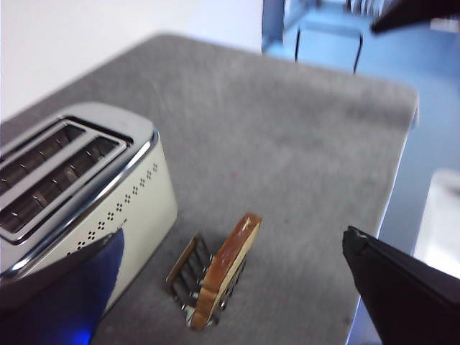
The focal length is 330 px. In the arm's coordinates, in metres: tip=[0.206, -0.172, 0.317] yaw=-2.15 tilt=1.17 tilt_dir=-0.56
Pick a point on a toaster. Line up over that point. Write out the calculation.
Toaster: at (137, 195)
Going straight down, the gripper lands: below the picture
Gap right in the picture ≈ -0.122 m
Gap up in the picture ≈ 0.179 m
Picture right, in the arm's axes = (cos(yaw), sin(yaw)) = (cos(-2.15), sin(-2.15)) = (-0.547, -0.837)
Picture up, in the arm's axes = (-sin(yaw), cos(yaw)) = (0.837, -0.547)
Move = gap right × picture right + gap up × picture up = -0.122 × (-0.547, -0.837) + 0.179 × (0.837, -0.547) = (0.217, 0.004) m
Goal = tip + move = (0.206, -0.172) + (0.217, 0.004) = (0.423, -0.168) m
Length of the move = √(0.217² + 0.004²) = 0.217 m
Lined up to begin with (within 0.02 m)? 0.217 ≥ 0.02, so no
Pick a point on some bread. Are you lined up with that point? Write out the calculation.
Bread: at (228, 262)
Going straight down, the gripper lands: below the picture
Gap right in the picture ≈ -0.015 m
Gap up in the picture ≈ 0.087 m
Picture right, in the arm's axes = (cos(yaw), sin(yaw)) = (cos(-2.15), sin(-2.15)) = (-0.547, -0.837)
Picture up, in the arm's axes = (-sin(yaw), cos(yaw)) = (0.837, -0.547)
Move = gap right × picture right + gap up × picture up = -0.015 × (-0.547, -0.837) + 0.087 × (0.837, -0.547) = (0.081, -0.035) m
Goal = tip + move = (0.206, -0.172) + (0.081, -0.035) = (0.287, -0.207) m
Length of the move = √(0.081² + (-0.035)²) = 0.088 m
Lined up (within 0.02 m)? 0.088 ≥ 0.02, so no
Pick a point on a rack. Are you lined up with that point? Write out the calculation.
Rack: at (188, 269)
Going straight down, the gripper lands: below the picture
Gap right in the picture ≈ -0.083 m
Gap up in the picture ≈ 0.161 m
Picture right, in the arm's axes = (cos(yaw), sin(yaw)) = (cos(-2.15), sin(-2.15)) = (-0.547, -0.837)
Picture up, in the arm's axes = (-sin(yaw), cos(yaw)) = (0.837, -0.547)
Move = gap right × picture right + gap up × picture up = -0.083 × (-0.547, -0.837) + 0.161 × (0.837, -0.547) = (0.180, -0.019) m
Goal = tip + move = (0.206, -0.172) + (0.180, -0.019) = (0.386, -0.191) m
Length of the move = √(0.180² + (-0.019)²) = 0.181 m
Lined up (within 0.02 m)? 0.181 ≥ 0.02, so no
